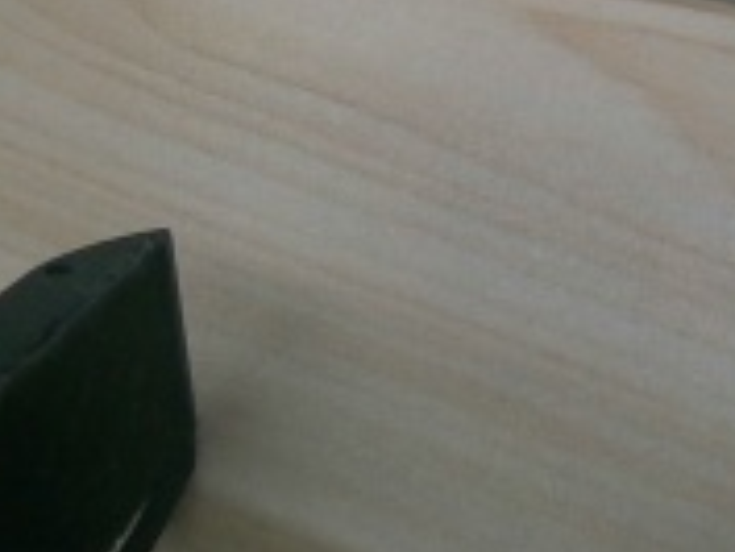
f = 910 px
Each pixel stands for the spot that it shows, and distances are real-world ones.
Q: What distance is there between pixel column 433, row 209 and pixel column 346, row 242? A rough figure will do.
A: ~11 mm.
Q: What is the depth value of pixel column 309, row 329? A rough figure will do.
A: ~105 mm.
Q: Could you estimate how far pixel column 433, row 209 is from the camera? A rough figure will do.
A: ~109 mm.
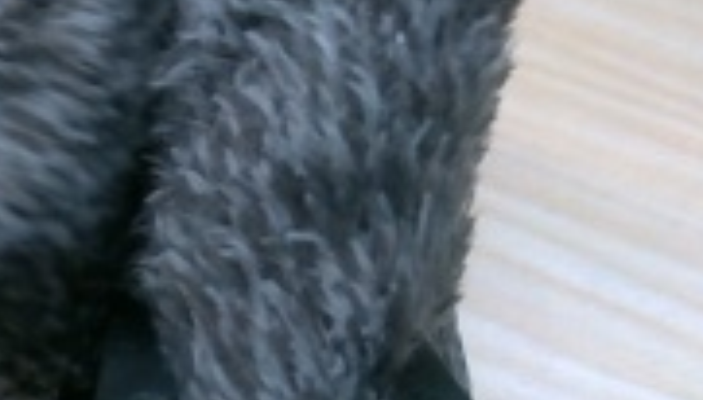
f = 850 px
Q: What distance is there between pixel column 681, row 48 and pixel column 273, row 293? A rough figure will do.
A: ~224 mm.
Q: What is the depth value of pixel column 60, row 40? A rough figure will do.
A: ~77 mm.
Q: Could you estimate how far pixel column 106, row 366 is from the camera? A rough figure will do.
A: ~77 mm.
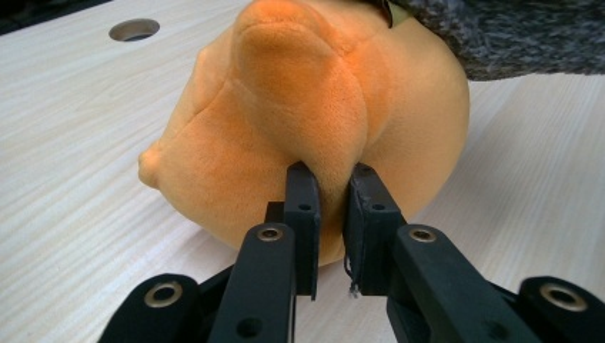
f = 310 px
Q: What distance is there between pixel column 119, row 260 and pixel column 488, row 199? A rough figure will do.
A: ~214 mm.
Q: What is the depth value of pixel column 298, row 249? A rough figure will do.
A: ~77 mm.
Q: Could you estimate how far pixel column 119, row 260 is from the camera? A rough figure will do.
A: ~161 mm.
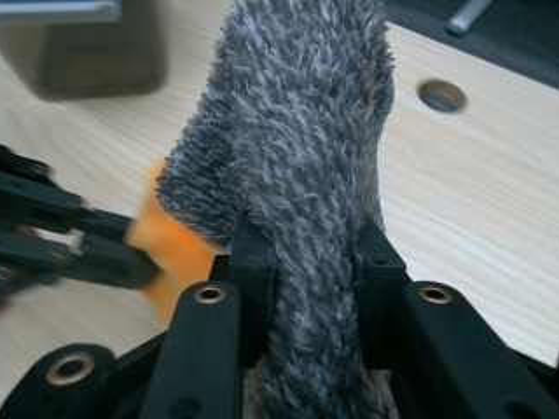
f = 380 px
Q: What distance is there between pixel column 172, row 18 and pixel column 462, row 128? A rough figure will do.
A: ~323 mm.
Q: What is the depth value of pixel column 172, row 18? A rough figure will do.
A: ~412 mm.
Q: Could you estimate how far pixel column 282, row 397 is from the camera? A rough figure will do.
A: ~76 mm.
